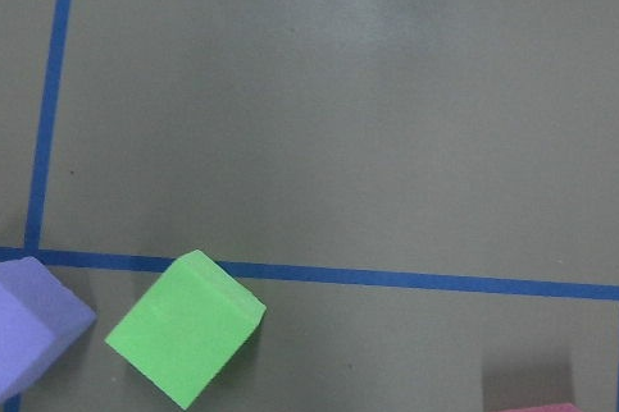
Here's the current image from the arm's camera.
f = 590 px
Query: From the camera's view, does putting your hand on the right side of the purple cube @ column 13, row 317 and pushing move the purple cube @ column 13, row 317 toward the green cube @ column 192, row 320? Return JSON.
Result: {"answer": "no"}
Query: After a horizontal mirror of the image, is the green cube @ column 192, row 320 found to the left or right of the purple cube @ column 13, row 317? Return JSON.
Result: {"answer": "left"}
